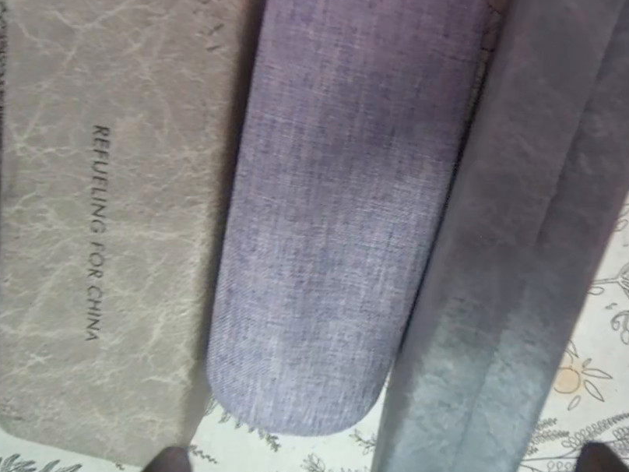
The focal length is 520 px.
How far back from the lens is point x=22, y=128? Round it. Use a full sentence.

From the lens, point x=22, y=128 is about 17 centimetres away.

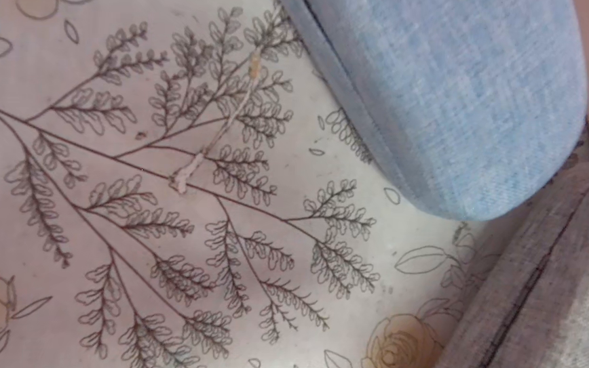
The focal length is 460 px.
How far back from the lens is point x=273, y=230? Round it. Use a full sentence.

From the lens, point x=273, y=230 is about 13 centimetres away.

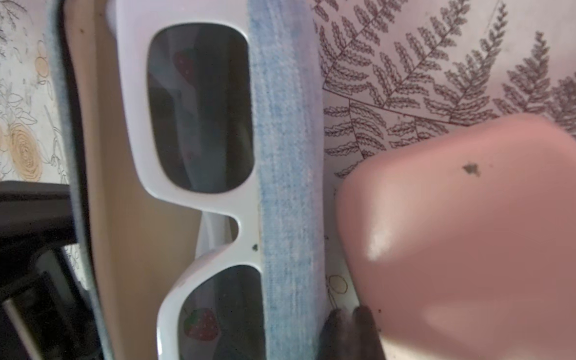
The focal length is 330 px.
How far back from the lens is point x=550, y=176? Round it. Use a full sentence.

From the lens, point x=550, y=176 is about 6 centimetres away.

